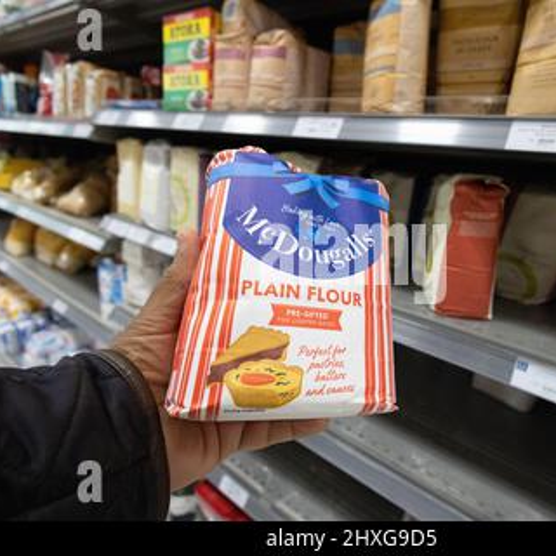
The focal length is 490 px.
- The plastic wrapped package located at column 464, row 244 and the price tag on shelf located at column 555, row 138: which one is nearer to the camera? Answer in JSON.
- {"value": "price tag on shelf"}
- How far off is the price tag on shelf located at column 555, row 138 from the plastic wrapped package located at column 464, row 244? Measure in cm. Answer in JSON.
- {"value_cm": 15.2}
- How long is the plastic wrapped package located at column 464, row 244, as best you can tell? Measure in cm. Answer in JSON.
- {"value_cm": 15.9}
